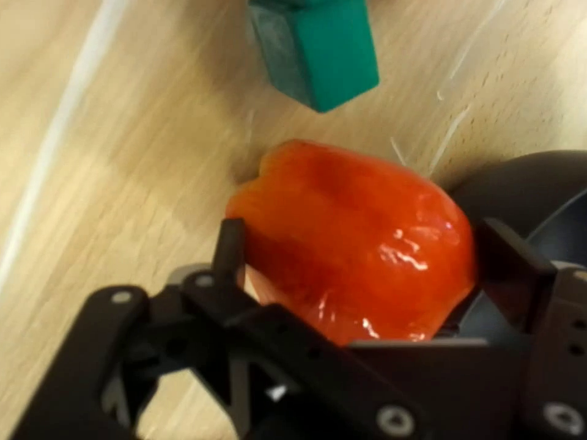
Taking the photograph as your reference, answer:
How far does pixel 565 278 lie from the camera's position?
119 millimetres

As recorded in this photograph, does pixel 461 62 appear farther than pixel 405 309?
Yes

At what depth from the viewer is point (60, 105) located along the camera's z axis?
14.1cm

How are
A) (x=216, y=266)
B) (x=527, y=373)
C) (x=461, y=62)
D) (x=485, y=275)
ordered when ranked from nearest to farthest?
(x=527, y=373) → (x=216, y=266) → (x=485, y=275) → (x=461, y=62)

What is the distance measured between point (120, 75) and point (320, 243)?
3.33 inches

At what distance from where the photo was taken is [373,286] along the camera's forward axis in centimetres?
13.1

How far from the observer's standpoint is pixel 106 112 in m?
0.148

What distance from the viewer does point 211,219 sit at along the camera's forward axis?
183 millimetres

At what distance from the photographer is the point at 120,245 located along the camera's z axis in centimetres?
17.1

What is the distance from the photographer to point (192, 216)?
0.587 feet

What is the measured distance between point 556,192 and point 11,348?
0.757 feet

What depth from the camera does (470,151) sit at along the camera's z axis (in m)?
0.235

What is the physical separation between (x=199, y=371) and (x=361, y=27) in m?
0.111

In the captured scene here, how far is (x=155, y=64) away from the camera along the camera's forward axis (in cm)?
14.8

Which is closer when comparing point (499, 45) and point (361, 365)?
point (361, 365)

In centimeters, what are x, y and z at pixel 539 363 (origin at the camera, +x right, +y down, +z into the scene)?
(4.3, 2.5, 7.9)

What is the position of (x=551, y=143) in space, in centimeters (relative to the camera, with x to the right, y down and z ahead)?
(15.0, -4.4, 26.5)

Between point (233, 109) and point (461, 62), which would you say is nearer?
point (233, 109)

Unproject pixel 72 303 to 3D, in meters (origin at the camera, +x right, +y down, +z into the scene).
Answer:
(-0.085, 0.032, 0.172)

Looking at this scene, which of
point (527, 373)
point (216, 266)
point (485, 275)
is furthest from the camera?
point (485, 275)

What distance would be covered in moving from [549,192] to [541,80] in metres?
0.073

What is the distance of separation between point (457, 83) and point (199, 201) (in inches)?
5.18

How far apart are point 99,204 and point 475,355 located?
0.131m
